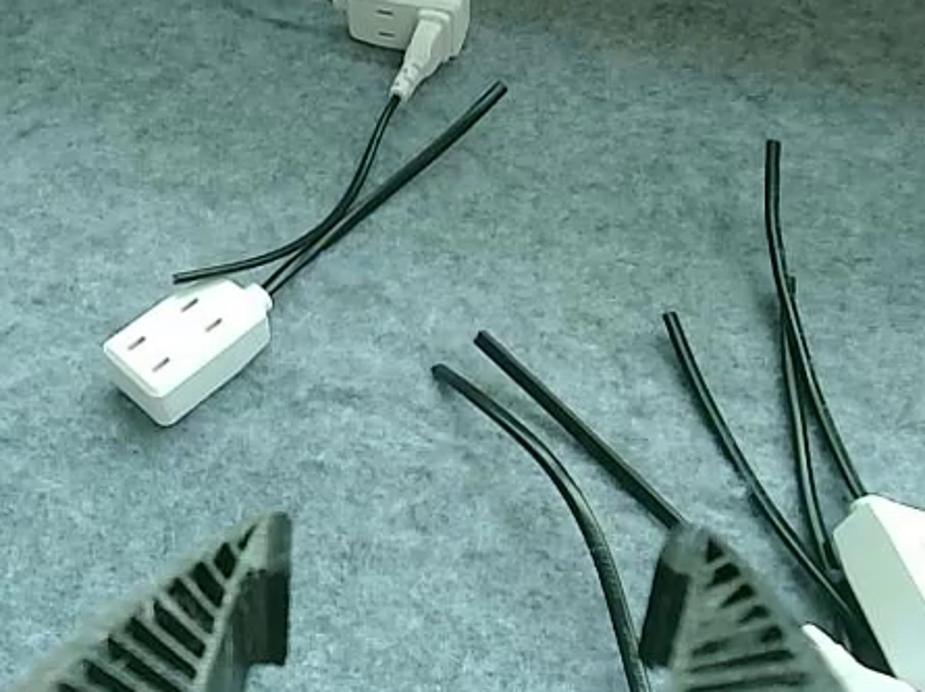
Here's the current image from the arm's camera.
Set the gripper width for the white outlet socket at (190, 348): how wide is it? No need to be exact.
3 centimetres
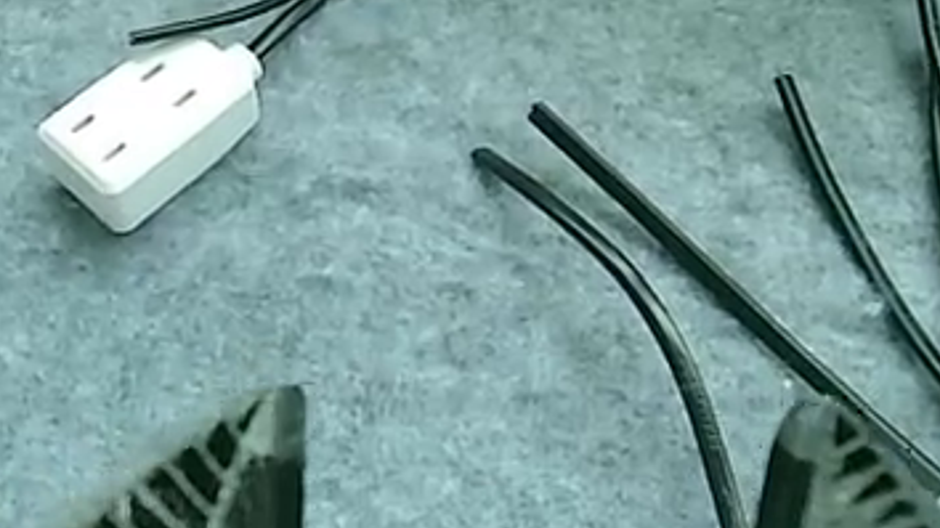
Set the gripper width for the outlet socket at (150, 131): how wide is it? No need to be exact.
3 centimetres
